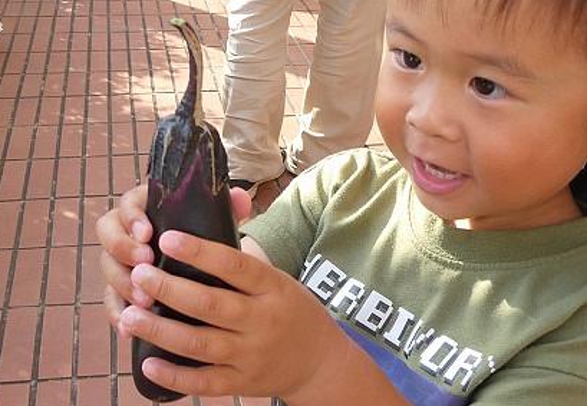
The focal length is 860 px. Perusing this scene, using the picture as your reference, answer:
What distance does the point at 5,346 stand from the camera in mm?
3107

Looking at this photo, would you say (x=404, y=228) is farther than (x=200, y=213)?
Yes

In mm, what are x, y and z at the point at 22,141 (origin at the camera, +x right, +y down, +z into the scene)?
(-1433, -326, 4545)

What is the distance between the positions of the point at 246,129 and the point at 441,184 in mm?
2721

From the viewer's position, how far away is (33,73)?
5.39 m

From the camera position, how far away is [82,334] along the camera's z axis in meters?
3.16

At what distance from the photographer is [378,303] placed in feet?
4.05

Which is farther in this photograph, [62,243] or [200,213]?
[62,243]

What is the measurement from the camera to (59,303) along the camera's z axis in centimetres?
333

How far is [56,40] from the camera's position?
233 inches

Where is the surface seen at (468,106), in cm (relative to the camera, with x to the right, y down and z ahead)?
(20, -11, 96)

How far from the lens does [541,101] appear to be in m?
0.95

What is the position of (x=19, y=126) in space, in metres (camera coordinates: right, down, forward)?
(-1.50, -0.42, 4.70)

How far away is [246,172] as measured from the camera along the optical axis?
152 inches

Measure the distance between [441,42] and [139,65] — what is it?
188 inches

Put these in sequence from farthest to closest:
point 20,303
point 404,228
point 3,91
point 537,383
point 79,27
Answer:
point 79,27 > point 3,91 > point 20,303 > point 404,228 > point 537,383

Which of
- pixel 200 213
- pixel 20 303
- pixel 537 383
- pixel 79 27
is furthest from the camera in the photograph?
pixel 79 27

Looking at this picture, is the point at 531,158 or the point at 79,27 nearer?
the point at 531,158

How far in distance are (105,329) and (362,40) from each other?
1.60 m

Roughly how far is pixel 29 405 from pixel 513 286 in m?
2.16

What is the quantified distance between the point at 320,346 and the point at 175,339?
16cm

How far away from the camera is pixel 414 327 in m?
1.19

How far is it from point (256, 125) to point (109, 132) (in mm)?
1267
